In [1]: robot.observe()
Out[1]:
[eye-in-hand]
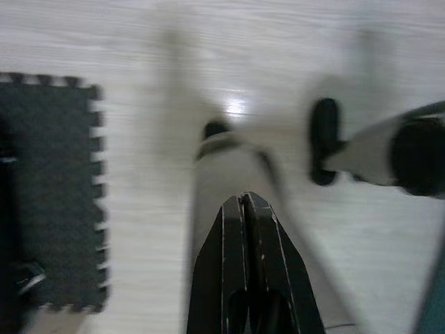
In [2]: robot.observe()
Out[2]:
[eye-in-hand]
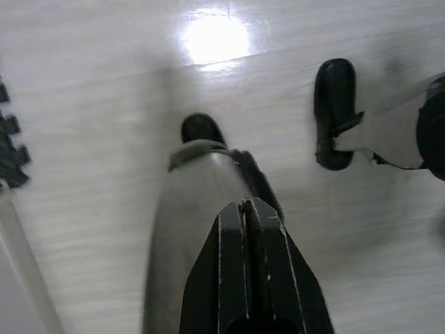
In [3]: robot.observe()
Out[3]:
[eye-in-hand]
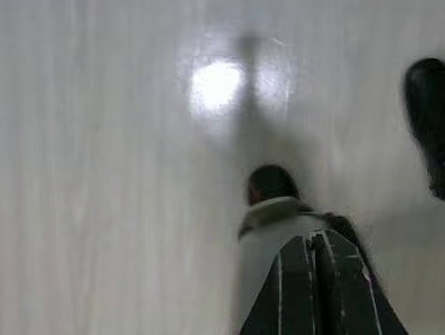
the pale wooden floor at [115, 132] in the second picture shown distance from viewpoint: 58.7cm
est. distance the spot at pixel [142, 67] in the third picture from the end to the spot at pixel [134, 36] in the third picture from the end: 5.4cm
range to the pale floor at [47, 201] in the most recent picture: 66.5cm
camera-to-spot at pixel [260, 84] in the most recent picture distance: 62.2cm
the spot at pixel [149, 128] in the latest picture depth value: 64.2cm
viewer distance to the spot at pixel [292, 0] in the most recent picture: 59.8cm
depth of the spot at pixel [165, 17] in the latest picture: 61.1cm
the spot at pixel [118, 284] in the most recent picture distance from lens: 68.8cm
